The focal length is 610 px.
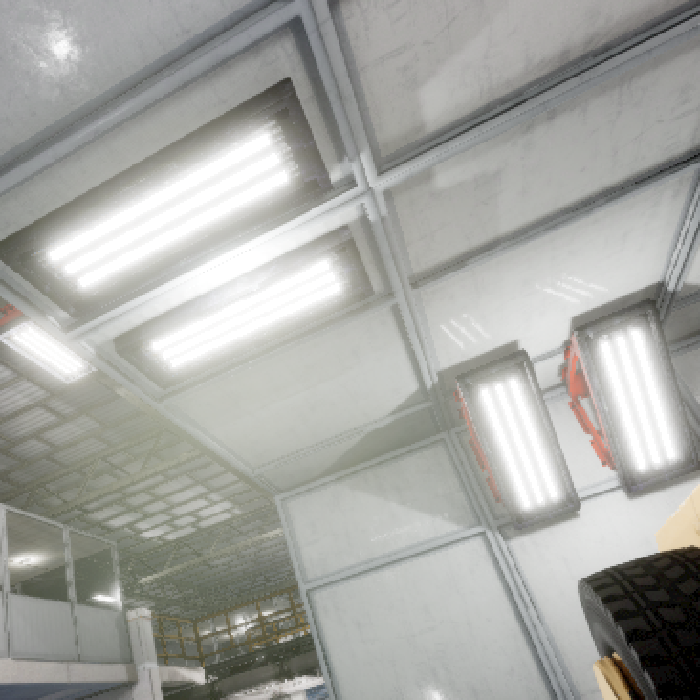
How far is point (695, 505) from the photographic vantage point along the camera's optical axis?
2.30 m

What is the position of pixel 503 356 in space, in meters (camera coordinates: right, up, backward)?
(1.26, -0.10, -5.58)

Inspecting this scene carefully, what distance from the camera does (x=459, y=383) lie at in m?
5.49

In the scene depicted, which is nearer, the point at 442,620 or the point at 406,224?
the point at 406,224

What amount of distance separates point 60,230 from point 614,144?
10.1 ft

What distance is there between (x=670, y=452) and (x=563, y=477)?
34.0 inches

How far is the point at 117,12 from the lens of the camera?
234 centimetres

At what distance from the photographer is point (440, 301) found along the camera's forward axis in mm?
4653

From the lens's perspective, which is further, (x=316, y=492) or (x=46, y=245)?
(x=316, y=492)

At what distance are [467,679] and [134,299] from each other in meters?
4.48

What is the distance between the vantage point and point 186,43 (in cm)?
253

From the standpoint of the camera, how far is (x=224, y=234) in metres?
3.27

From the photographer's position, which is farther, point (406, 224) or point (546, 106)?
point (406, 224)

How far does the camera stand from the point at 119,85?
8.36ft

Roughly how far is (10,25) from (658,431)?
558 centimetres

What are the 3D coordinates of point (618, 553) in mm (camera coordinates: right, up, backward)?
(2331, -1842, -5720)

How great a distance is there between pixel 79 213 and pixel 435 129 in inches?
71.3

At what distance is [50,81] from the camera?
7.96ft

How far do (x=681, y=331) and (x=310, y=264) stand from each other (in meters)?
4.25

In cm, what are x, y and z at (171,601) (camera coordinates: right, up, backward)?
(-751, -1059, -2380)

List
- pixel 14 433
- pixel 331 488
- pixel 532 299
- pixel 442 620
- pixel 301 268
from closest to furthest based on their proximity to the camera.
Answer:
pixel 301 268 < pixel 532 299 < pixel 442 620 < pixel 331 488 < pixel 14 433

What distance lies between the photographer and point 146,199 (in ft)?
9.68

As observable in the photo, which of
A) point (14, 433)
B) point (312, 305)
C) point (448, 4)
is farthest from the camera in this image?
point (14, 433)
